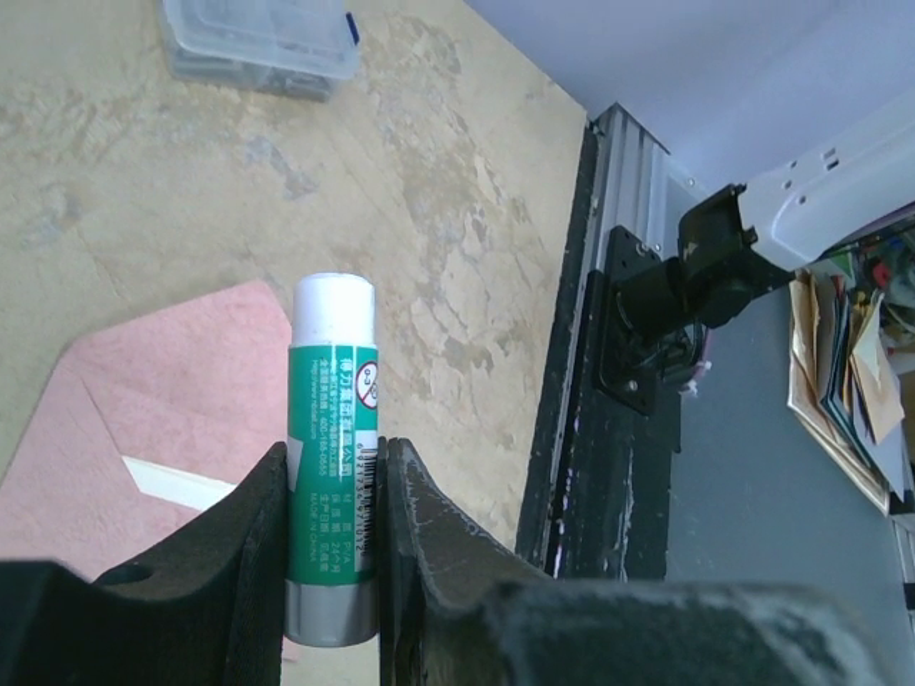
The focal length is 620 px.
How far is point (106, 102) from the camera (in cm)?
37.9
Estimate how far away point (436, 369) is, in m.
0.447
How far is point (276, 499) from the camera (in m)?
0.101
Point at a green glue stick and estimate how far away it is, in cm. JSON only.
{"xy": [333, 386], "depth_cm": 12.1}
